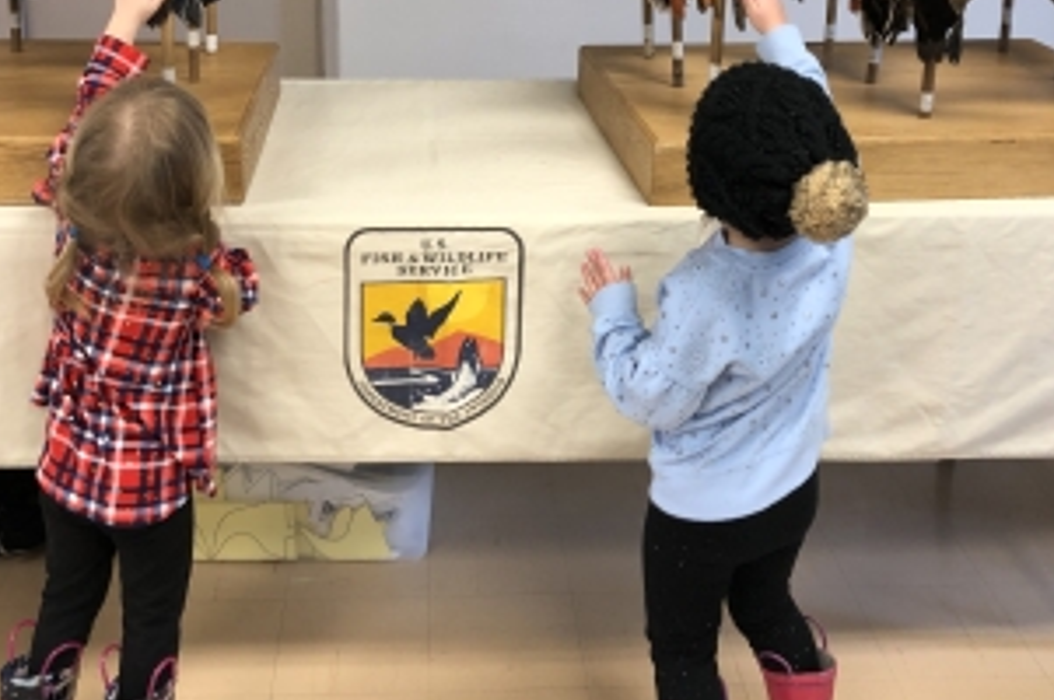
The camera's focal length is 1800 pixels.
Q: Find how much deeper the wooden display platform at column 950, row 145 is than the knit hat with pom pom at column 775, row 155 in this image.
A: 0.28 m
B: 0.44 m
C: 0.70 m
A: B: 0.44 m
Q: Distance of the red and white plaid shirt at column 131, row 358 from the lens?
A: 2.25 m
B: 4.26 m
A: A: 2.25 m
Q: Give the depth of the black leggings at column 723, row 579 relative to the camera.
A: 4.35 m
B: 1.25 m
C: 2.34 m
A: C: 2.34 m
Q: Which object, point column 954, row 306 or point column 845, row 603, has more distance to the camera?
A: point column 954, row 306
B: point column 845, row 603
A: B: point column 845, row 603
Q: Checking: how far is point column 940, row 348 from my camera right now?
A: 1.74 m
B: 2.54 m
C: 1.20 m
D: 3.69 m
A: B: 2.54 m
